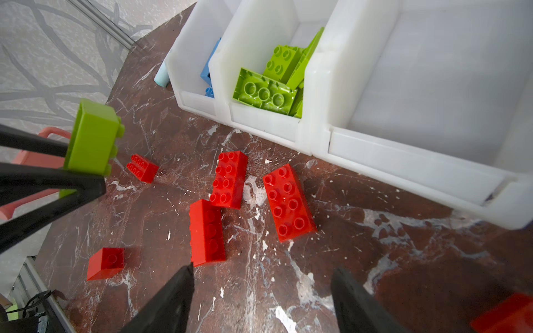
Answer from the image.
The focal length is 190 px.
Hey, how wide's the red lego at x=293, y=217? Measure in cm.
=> 3.3 centimetres or so.
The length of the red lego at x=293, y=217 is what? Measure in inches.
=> I make the red lego at x=293, y=217 about 2.4 inches.
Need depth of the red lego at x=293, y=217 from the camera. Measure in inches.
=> That's 6.6 inches.
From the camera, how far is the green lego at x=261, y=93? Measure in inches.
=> Approximately 7.9 inches.
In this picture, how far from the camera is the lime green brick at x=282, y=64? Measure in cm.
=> About 21.4 centimetres.
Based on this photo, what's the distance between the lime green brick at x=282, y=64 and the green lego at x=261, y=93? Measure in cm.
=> That's roughly 4.4 centimetres.
